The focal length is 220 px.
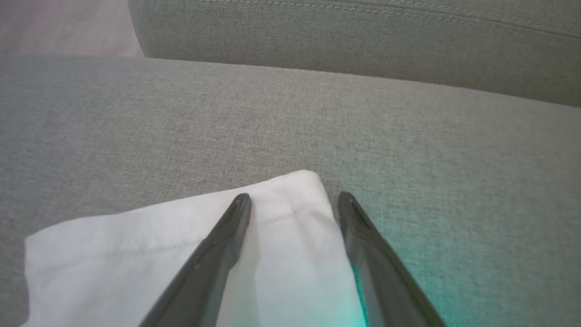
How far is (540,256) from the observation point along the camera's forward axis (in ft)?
0.274

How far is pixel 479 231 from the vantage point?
0.276ft

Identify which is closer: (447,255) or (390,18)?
(447,255)

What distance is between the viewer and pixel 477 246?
8.2 centimetres

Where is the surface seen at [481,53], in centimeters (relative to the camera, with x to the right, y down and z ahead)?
(17.3, -11.7, 19.5)

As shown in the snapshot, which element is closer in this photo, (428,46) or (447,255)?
(447,255)

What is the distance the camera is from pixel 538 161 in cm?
10.1

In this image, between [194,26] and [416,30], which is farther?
[194,26]

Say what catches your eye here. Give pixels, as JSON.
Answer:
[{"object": "white sleeve", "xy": [136, 254]}]

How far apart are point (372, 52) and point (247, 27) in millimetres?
125

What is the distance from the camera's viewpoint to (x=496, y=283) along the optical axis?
78 millimetres

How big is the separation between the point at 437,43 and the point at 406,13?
4.0cm

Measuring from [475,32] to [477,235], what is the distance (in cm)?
20.3

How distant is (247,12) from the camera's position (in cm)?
21.0

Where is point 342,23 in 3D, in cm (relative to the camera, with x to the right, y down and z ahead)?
(4.8, -14.6, 20.3)

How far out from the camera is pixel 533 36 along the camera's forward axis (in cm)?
17.7

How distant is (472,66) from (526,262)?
20.0 cm

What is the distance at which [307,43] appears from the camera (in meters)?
0.217
